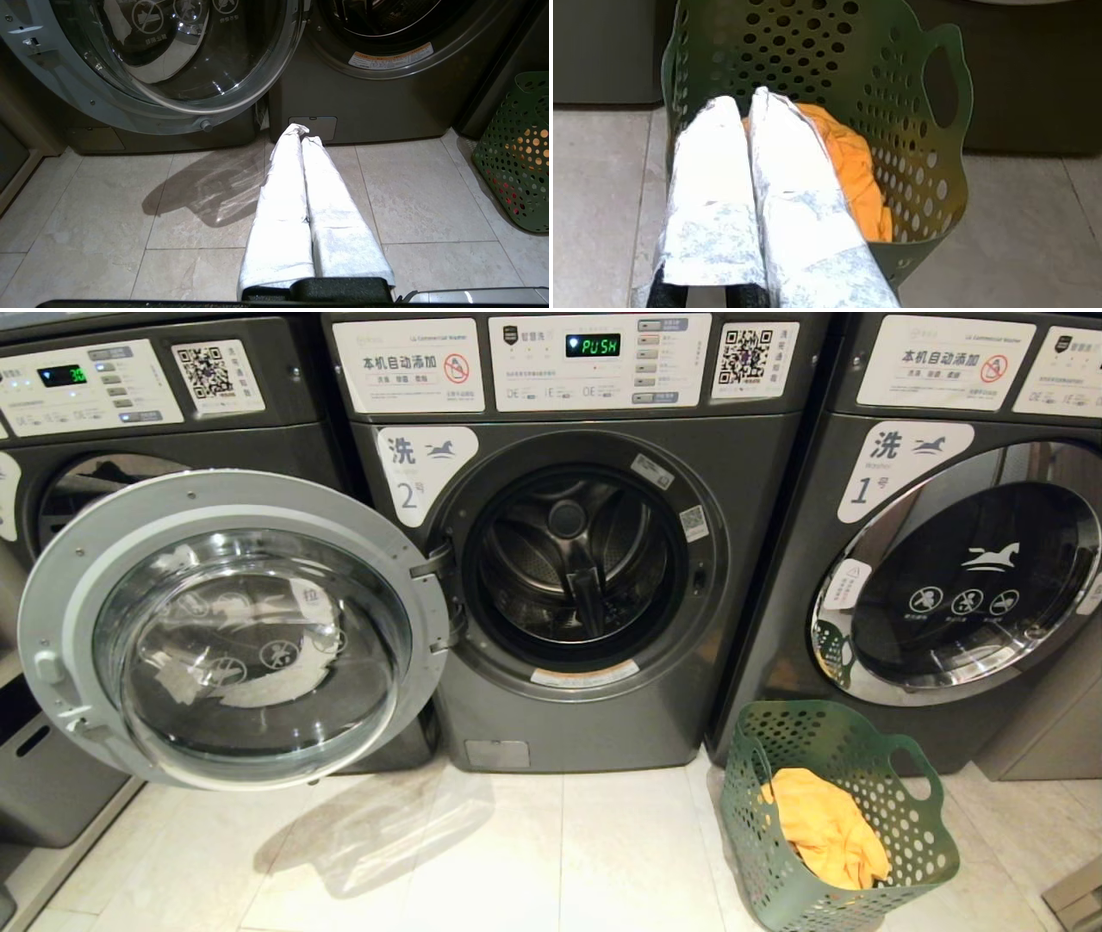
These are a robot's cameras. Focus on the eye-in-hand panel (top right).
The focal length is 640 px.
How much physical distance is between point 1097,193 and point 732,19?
0.658 meters

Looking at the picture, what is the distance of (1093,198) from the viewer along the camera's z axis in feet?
3.623

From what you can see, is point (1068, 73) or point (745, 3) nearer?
point (745, 3)

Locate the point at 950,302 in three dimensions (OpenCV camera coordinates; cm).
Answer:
(15.8, 19.7, 91.3)

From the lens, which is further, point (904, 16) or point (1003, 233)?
point (1003, 233)

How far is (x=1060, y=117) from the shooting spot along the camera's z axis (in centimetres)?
105.6

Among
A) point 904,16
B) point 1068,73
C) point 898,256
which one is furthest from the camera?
point 1068,73

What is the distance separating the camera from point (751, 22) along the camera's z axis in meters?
0.817

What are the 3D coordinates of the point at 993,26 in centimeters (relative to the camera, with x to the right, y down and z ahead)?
(20.9, -16.8, 89.4)

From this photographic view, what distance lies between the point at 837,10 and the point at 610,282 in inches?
17.87

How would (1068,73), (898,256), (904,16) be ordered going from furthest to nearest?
(1068,73) > (904,16) > (898,256)

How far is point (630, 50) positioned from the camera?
2.924 feet

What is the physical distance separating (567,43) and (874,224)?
494 millimetres

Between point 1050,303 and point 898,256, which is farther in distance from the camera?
point 1050,303

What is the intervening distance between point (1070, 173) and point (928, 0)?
44.5 centimetres

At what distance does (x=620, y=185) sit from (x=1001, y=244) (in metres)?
0.559

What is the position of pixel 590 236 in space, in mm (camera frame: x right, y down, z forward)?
(-319, 111, 829)

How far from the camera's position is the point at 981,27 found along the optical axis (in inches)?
35.05

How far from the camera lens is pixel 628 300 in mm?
785

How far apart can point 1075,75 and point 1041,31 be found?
111 mm

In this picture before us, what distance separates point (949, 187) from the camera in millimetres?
643

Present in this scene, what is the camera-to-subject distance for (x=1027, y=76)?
977 mm

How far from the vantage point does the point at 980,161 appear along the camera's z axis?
1101mm
